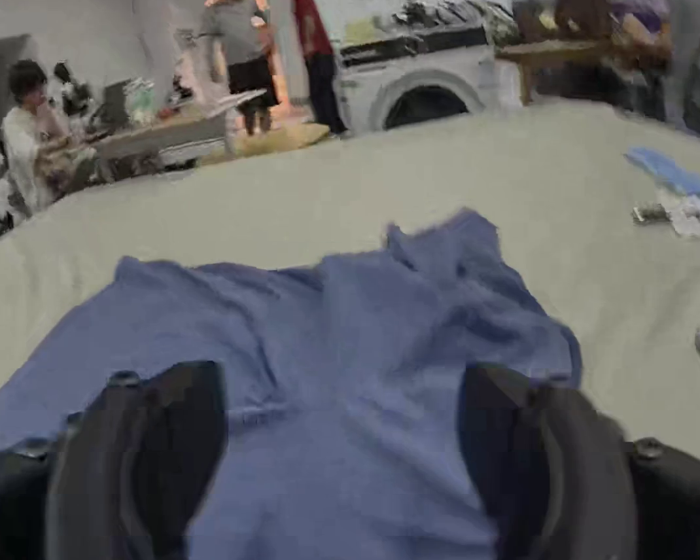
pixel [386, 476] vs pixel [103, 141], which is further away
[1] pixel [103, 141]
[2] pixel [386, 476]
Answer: 1
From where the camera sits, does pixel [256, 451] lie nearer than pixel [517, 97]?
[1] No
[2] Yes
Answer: 2
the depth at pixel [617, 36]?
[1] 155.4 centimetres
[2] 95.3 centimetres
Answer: 2
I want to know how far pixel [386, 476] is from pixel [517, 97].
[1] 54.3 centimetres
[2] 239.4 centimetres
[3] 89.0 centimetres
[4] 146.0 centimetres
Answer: 4
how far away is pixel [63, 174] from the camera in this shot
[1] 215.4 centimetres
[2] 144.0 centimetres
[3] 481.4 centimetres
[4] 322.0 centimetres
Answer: 2
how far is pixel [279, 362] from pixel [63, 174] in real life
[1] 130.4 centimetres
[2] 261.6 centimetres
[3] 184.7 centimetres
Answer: 3
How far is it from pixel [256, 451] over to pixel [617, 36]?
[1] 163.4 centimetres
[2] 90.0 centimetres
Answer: 1
